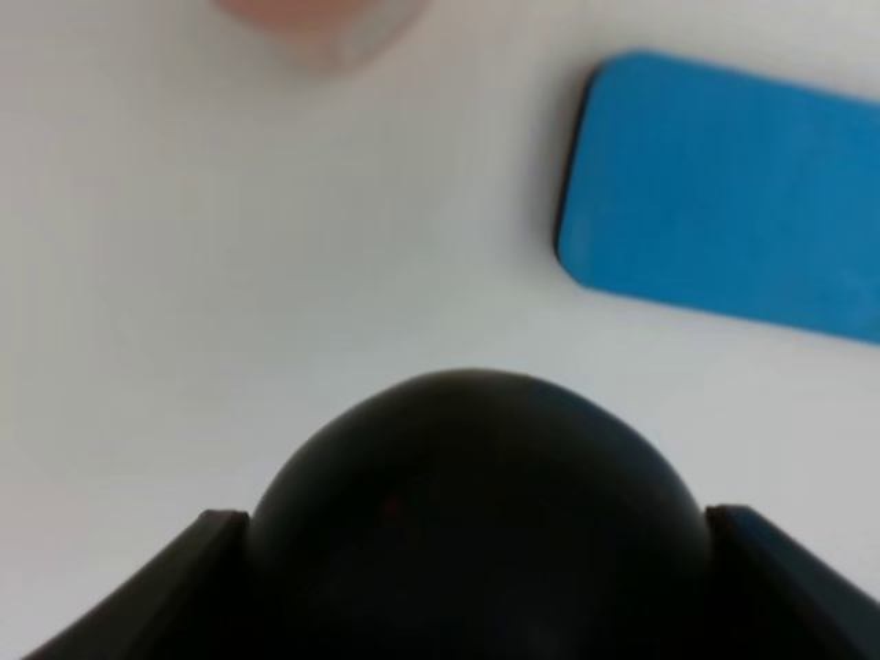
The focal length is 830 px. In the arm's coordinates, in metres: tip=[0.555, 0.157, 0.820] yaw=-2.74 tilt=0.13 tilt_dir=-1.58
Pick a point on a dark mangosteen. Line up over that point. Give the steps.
Dark mangosteen: pixel (475, 495)
Where the gripper would land: (441, 357)
Offset right in the image ~ -0.002 m
Offset up in the image ~ 0.026 m (measured in the arm's xy plane; from this camera angle, the point appears below the landing spot)
Image right, in the arm's axes = (cos(yaw), sin(yaw)) = (cos(-2.74), sin(-2.74)) = (-0.920, -0.391)
Image up, in the arm's axes = (-sin(yaw), cos(yaw)) = (0.391, -0.920)
Move = offset right * image right + offset up * image up = -0.002 * (-0.920, -0.391) + 0.026 * (0.391, -0.920) = (0.012, -0.023) m
Goal = tip + move = (0.555, 0.157) + (0.012, -0.023) = (0.567, 0.134) m
Distance to move = sqrt(0.012**2 + (-0.023)**2) = 0.026 m
Lined up before moving (within 0.02 m)? 0.026 >= 0.02, so no
